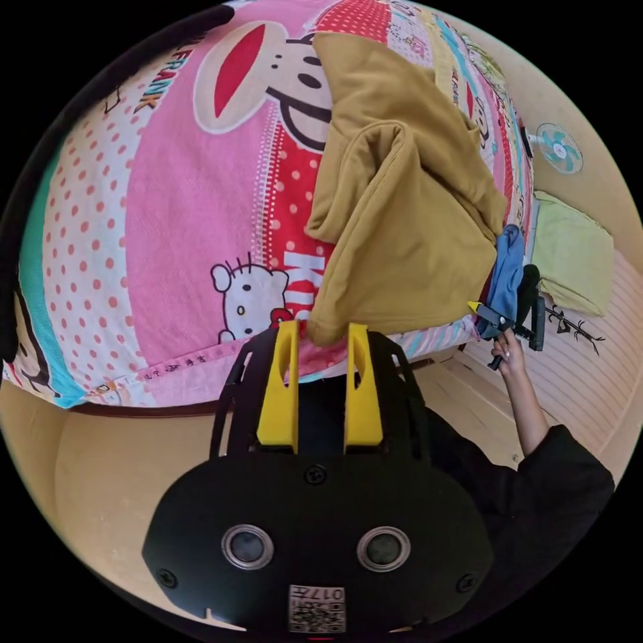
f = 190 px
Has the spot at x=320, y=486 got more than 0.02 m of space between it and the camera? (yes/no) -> Yes.
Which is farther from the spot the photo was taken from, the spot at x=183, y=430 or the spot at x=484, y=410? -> The spot at x=484, y=410.
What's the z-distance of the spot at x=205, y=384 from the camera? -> About 0.173 m.
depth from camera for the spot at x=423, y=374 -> About 1.745 m.
